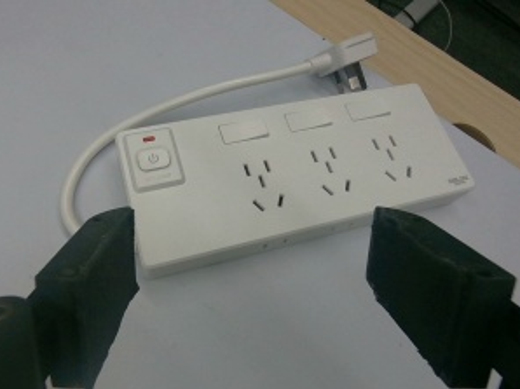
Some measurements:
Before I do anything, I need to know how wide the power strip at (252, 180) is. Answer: About 8.7 cm
